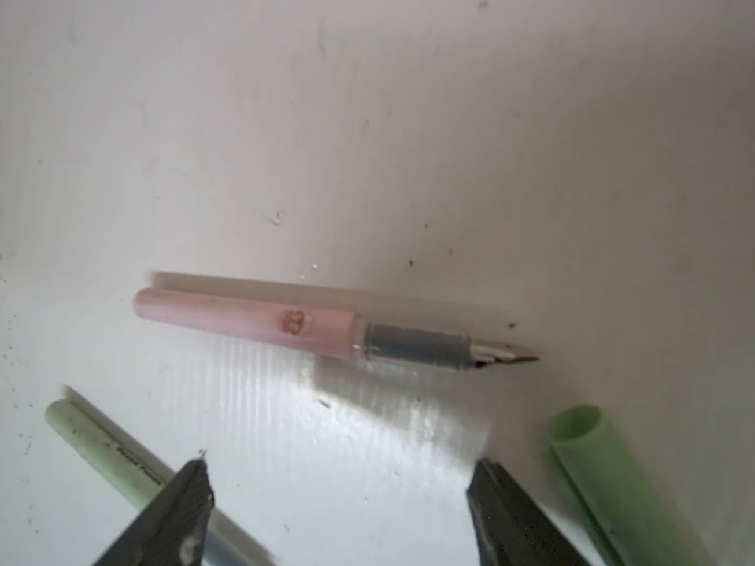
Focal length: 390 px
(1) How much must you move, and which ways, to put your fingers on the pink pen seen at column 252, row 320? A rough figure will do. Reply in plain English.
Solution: Roughly 2 cm left, 2 cm up and 3 cm forward.
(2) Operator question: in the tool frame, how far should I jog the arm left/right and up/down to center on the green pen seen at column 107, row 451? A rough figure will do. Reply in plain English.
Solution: To line the gripper up with the green pen seen at column 107, row 451 in its own frame, it should move 9 cm left and 4 cm down.
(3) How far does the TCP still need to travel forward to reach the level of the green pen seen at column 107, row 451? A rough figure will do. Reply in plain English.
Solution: About 4 cm, forward only.
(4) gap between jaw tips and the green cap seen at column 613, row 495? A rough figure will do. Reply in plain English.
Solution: The green cap seen at column 613, row 495 is 6 cm away.
